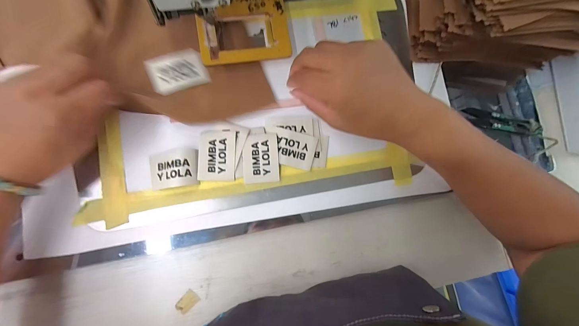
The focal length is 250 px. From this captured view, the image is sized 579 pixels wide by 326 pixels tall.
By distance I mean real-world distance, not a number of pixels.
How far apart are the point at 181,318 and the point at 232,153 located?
19.5cm

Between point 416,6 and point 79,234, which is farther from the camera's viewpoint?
point 416,6

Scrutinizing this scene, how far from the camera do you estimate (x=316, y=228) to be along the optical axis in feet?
1.012

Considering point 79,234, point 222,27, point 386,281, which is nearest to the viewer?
point 386,281

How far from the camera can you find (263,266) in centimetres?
29.7

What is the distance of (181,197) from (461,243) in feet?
1.188

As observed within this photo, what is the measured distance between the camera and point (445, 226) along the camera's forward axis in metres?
0.332

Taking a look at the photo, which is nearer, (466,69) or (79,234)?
(79,234)

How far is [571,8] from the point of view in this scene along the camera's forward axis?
0.271 m

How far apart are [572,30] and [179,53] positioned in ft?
1.506

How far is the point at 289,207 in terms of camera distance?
300 mm

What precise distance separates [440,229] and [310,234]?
0.178 metres

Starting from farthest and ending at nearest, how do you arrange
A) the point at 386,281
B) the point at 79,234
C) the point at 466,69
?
the point at 466,69 > the point at 79,234 > the point at 386,281

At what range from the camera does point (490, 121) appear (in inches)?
12.88

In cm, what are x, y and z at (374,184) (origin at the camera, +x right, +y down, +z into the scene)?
(10.5, 2.7, 30.7)

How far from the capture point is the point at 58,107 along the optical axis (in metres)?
0.207

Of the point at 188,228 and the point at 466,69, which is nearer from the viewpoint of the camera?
the point at 188,228

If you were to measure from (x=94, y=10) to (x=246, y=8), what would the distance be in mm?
172

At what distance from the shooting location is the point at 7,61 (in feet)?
0.907

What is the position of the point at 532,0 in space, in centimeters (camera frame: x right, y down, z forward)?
(25.2, -16.8, 25.6)

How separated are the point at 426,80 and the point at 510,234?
0.206m

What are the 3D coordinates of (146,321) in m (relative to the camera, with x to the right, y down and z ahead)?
(-0.162, 0.179, 0.279)

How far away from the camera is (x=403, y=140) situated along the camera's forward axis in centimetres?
23.2
